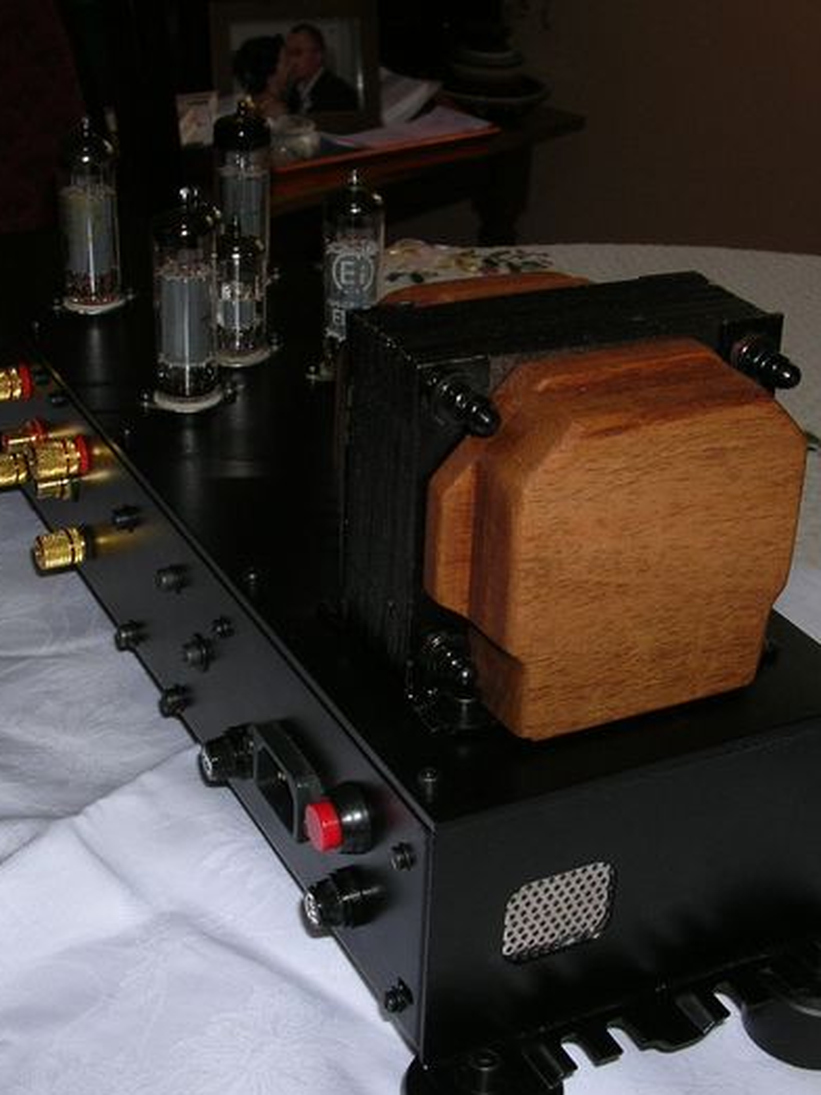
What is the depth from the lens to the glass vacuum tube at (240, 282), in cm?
60.4
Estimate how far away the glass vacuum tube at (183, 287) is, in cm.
55.9
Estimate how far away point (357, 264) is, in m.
0.575
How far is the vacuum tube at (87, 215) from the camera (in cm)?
64.2
